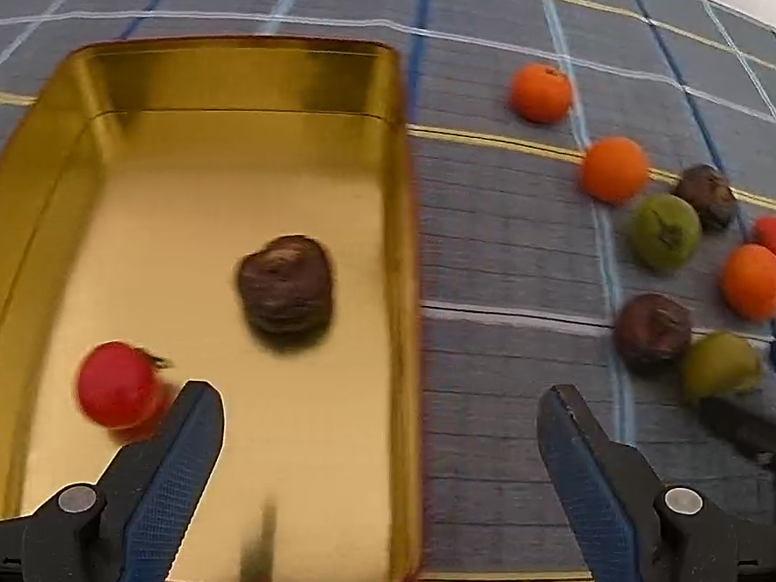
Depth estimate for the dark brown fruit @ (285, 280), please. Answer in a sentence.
The depth is 8 inches.

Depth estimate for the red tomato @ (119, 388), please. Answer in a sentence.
The depth is 6 inches.

